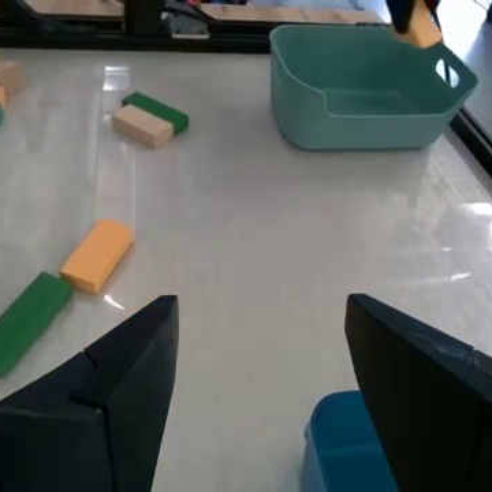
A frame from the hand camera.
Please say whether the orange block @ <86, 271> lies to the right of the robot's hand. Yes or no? no
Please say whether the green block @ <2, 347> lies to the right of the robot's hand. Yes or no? no
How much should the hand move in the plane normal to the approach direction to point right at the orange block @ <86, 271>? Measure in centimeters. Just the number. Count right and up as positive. [-11.5, -7.7]
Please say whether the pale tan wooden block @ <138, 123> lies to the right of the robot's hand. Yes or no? no
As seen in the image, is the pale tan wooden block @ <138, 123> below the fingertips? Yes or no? no
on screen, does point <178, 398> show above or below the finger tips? below
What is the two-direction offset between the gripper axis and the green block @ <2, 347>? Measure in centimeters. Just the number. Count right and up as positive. [-15.4, -10.4]
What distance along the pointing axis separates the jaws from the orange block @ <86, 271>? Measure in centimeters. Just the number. 19.8
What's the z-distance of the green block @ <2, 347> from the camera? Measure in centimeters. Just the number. 27.7
